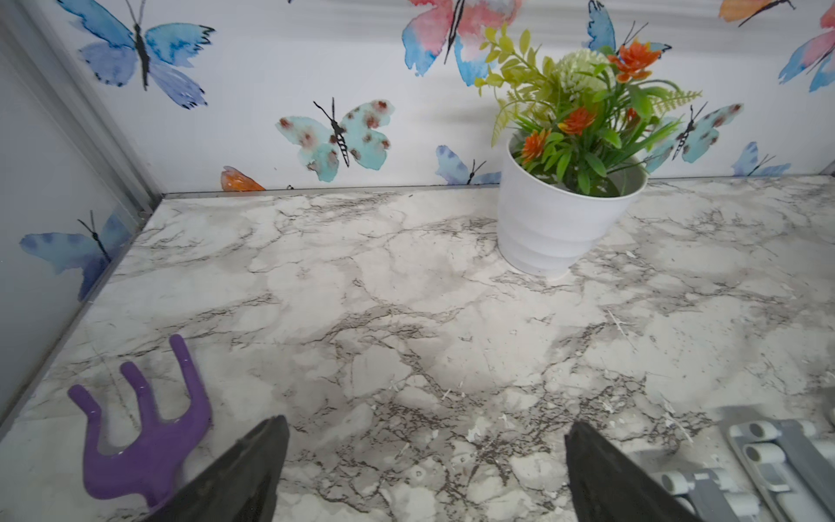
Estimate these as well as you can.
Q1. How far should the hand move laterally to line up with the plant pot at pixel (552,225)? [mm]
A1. right by 119 mm

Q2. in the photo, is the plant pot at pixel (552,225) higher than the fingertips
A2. yes

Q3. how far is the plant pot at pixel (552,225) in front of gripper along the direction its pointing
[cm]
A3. 19.0 cm

